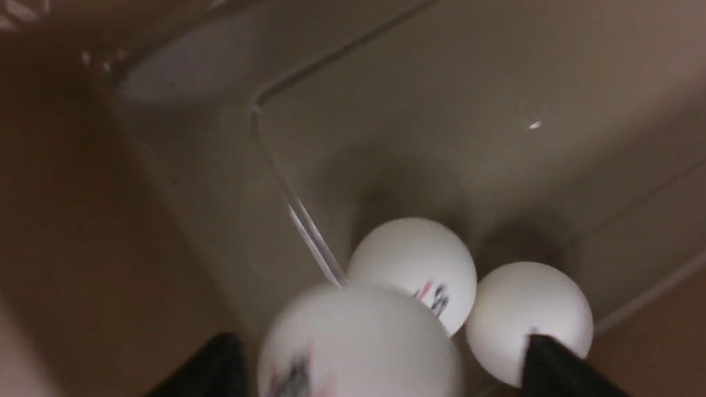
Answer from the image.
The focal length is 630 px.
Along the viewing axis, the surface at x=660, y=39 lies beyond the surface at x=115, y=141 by 37 mm.
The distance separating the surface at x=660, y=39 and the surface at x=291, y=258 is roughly 154 mm.
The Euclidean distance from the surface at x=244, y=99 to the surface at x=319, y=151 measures 28 mm.
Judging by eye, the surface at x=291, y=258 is 205 mm from the camera.
